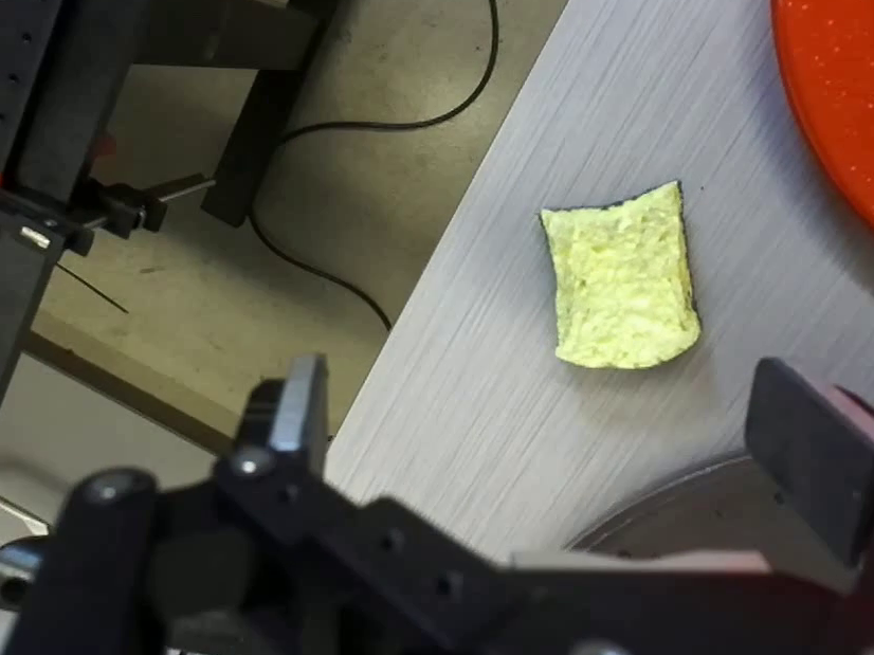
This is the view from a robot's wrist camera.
Edge to edge, how wide is the sponge at column 623, row 278? Report lengths in inches. -> 2.0 inches
What's the depth of the sponge at column 623, row 278 in this frame? Report lengths in inches. -> 11.7 inches
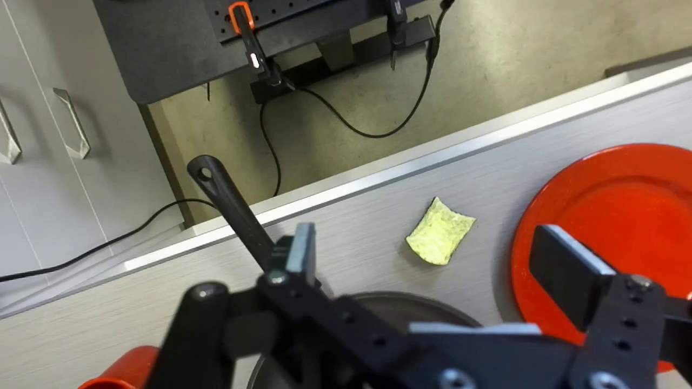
What's the depth of the pan at column 408, row 308 in this frame? Report lengths in inches. -> 18.2 inches
